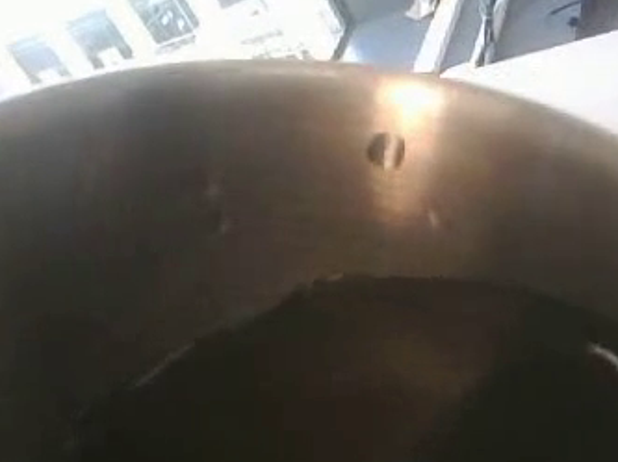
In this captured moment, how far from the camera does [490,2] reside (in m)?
2.033

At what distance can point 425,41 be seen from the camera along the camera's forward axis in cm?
204.6

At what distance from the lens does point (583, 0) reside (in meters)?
1.944

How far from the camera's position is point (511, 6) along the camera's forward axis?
80.59 inches

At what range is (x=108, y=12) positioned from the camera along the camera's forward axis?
2.697 m

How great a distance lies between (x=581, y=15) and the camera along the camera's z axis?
191.6 centimetres

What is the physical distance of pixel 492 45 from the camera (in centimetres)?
196.5
